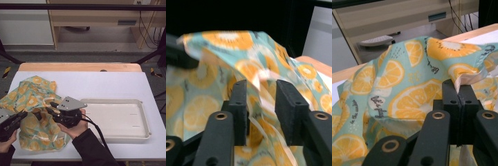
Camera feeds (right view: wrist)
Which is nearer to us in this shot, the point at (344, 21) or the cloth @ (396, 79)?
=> The cloth @ (396, 79)
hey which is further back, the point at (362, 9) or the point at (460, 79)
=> The point at (362, 9)
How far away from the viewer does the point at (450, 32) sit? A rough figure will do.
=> About 1.9 metres
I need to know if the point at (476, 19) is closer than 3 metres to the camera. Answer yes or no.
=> Yes
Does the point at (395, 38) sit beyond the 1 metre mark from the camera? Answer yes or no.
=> Yes
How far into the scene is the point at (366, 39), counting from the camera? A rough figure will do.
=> About 1.5 metres
